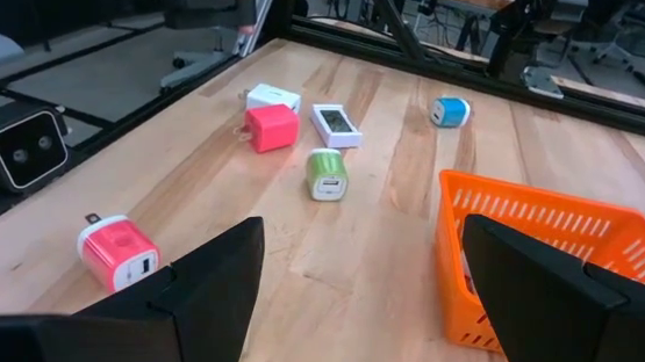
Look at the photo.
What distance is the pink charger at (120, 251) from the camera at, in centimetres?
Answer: 21.2
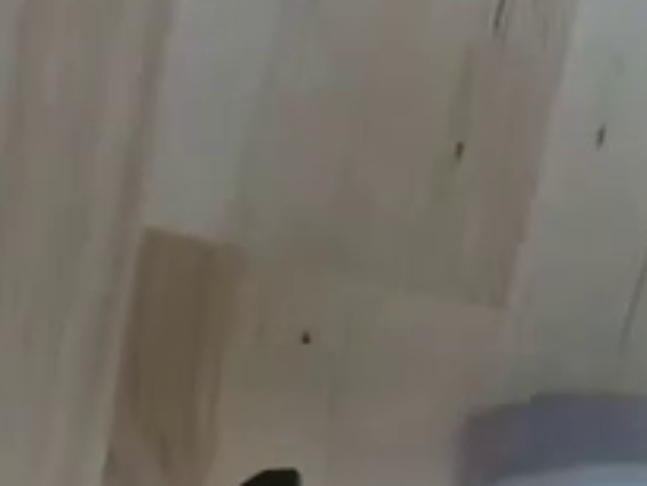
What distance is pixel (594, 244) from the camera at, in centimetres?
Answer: 12.8
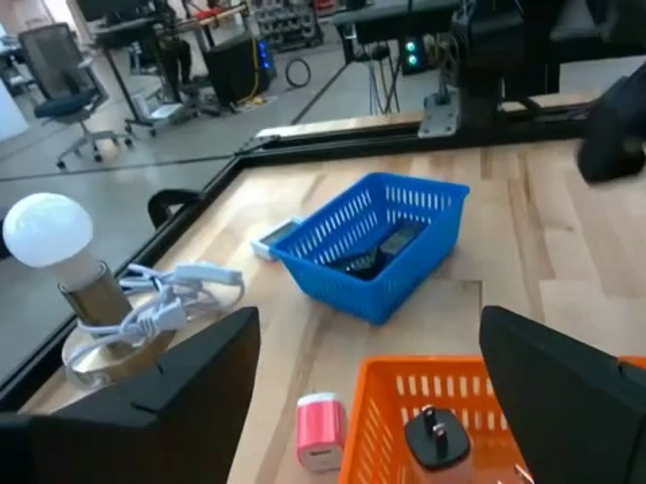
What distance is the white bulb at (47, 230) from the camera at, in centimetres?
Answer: 32.0
